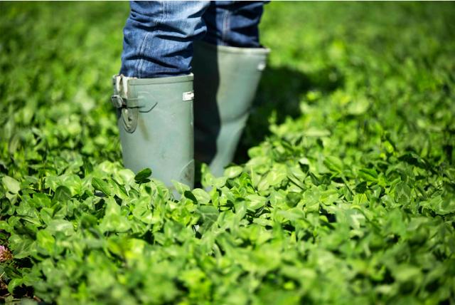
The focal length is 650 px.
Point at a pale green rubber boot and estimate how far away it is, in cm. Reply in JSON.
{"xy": [222, 98], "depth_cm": 138.6}
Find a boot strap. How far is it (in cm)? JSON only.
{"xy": [129, 102], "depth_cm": 115.7}
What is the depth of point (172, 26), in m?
1.128
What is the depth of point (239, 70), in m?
1.353
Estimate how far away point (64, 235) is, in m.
1.032
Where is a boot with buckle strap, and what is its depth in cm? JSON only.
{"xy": [156, 125], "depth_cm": 117.8}
